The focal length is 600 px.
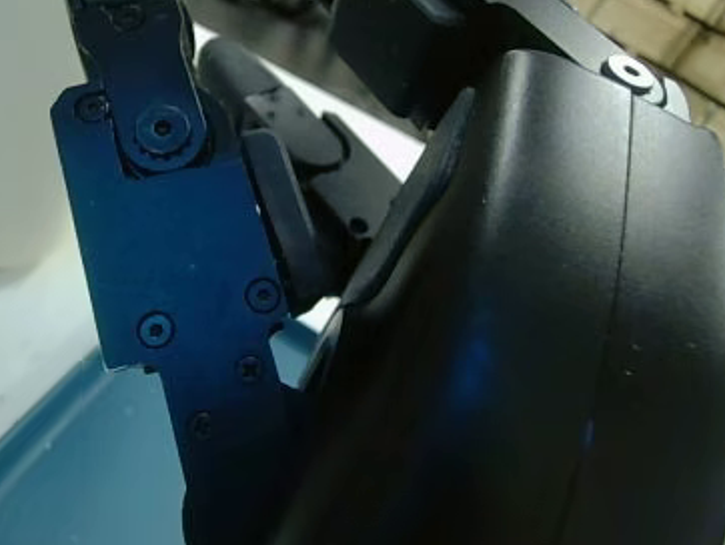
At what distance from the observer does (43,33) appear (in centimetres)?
18.0

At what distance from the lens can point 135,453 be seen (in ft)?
0.702

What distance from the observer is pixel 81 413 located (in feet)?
0.696

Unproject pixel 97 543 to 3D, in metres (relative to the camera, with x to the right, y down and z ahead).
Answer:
(-0.079, 0.080, 0.186)

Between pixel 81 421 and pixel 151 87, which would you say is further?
pixel 81 421

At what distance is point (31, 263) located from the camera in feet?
0.832

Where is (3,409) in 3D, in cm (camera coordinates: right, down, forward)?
(-12.1, 4.6, 20.2)

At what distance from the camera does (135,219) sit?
7.4cm

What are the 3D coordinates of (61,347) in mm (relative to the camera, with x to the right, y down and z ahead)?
(-118, 29, 233)

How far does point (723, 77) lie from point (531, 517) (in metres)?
3.264

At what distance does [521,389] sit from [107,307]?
1.95 inches

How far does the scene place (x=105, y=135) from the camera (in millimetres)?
73

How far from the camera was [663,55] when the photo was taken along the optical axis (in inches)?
109.09

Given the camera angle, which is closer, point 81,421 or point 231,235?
point 231,235

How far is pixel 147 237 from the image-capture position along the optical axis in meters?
0.074

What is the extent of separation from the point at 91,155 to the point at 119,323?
0.071 feet

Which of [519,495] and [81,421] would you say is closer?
[519,495]

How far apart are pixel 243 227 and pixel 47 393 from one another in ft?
0.527

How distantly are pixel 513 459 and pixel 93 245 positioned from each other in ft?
0.176

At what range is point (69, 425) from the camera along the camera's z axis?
0.206 meters

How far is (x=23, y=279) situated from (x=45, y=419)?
7.8cm
